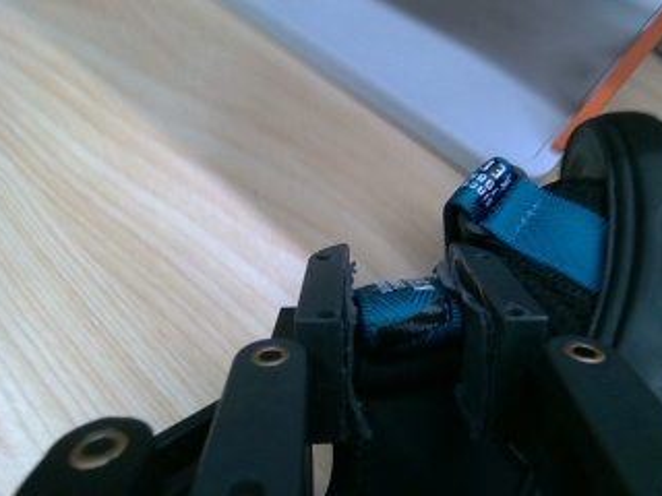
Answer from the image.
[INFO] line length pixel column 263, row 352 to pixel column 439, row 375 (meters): 0.04
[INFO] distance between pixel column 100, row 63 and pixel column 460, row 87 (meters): 0.17
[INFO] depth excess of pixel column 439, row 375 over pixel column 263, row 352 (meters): 0.02
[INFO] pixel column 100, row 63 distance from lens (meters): 0.21
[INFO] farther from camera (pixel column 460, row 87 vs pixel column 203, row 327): pixel column 460, row 87
